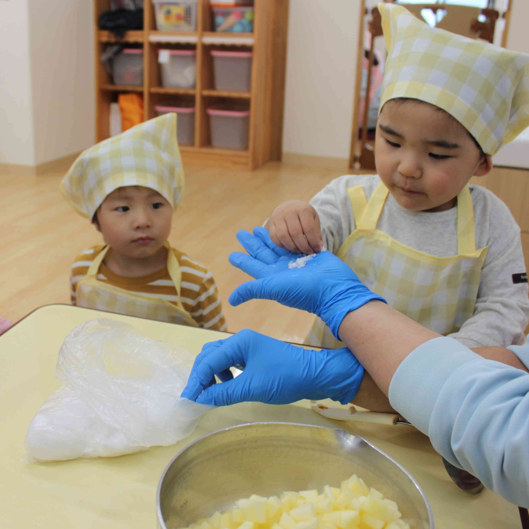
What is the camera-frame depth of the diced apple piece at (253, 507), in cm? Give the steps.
Edge pixels: (238, 504), (267, 504)
Real size parallel to the image plane ≈ 2.6 cm
Size in the image = 267 - 238 = 29 px
Focal length ≈ 540 px
Distance = focal length · real size / size in the image = 540 · 2.6 / 29 = 48.4 cm
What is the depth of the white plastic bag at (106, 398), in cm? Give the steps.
Edge pixels: (38, 409), (210, 407)
Real size parallel to the image plane ≈ 19.6 cm
Size in the image = √((210 - 38)² + (409 - 407)²) = 172 px
Distance = focal length · real size / size in the image = 540 · 19.6 / 172 = 61.5 cm
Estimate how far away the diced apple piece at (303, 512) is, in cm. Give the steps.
Edge pixels: (291, 518), (314, 508)
Real size parallel to the image plane ≈ 2.1 cm
Size in the image = √((314 - 291)² + (518 - 508)²) = 25 px
Distance = focal length · real size / size in the image = 540 · 2.1 / 25 = 45.4 cm
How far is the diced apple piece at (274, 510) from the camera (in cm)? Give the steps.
Edge pixels: (274, 496), (274, 523)
Real size parallel to the image plane ≈ 2.4 cm
Size in the image = 523 - 496 = 27 px
Distance = focal length · real size / size in the image = 540 · 2.4 / 27 = 48.0 cm
